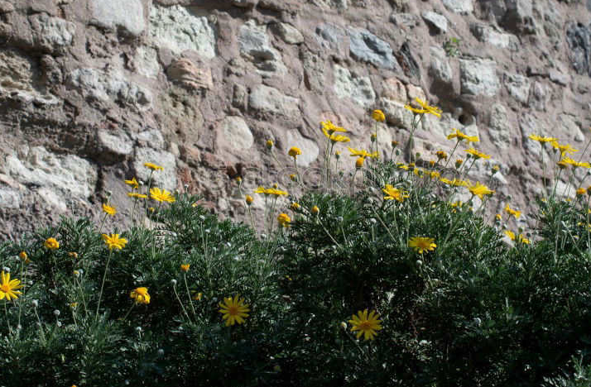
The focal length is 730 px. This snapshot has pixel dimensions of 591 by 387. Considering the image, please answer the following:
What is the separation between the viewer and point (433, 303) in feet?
6.59

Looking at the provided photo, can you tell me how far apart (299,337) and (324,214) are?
377 mm

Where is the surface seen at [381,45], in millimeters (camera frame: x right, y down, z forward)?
(471, -806, 3943)

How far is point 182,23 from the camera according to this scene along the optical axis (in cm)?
341

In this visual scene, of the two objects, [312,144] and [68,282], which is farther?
[312,144]

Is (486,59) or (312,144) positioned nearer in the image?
(312,144)

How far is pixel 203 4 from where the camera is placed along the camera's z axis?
3485mm

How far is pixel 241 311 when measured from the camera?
214 centimetres

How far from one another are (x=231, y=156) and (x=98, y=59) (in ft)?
2.32

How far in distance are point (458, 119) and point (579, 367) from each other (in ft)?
8.66

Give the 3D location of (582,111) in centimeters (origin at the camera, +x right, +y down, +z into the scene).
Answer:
(186, -54, 464)

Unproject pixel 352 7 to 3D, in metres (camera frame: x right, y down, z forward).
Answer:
(0.31, -1.00, 3.90)

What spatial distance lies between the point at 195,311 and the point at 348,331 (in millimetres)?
487

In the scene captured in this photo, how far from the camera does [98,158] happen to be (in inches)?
121

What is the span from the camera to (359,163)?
7.96 feet

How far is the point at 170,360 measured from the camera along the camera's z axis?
2069 mm

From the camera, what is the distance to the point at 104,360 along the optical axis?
2.02m

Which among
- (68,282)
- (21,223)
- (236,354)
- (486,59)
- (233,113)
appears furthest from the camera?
(486,59)

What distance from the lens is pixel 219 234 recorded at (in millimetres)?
2644

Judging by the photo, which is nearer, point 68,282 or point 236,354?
point 236,354

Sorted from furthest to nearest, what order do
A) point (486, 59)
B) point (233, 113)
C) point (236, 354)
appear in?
point (486, 59), point (233, 113), point (236, 354)

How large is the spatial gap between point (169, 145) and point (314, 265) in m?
1.24

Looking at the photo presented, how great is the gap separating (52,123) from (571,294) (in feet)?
6.87
